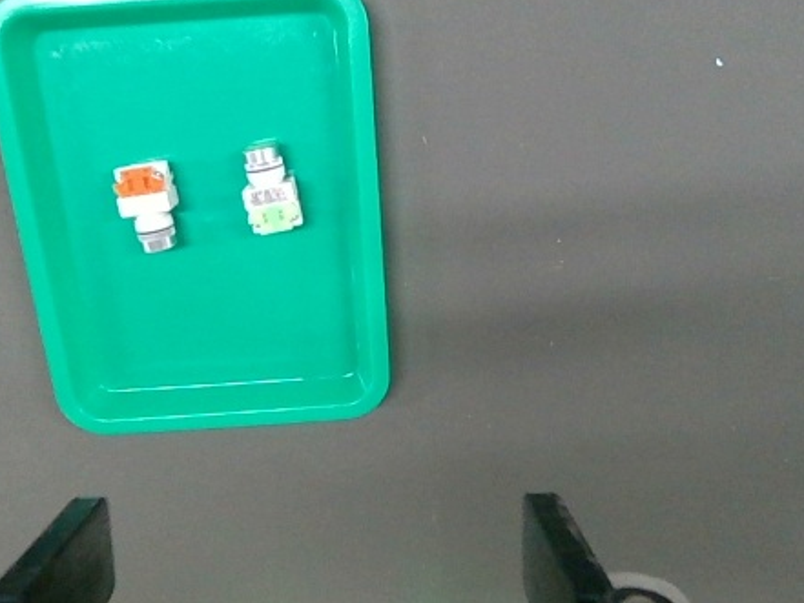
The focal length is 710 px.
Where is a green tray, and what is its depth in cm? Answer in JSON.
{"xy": [239, 327], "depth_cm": 56.8}
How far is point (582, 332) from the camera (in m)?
0.576
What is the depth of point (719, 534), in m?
0.638
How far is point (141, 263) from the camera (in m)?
0.551
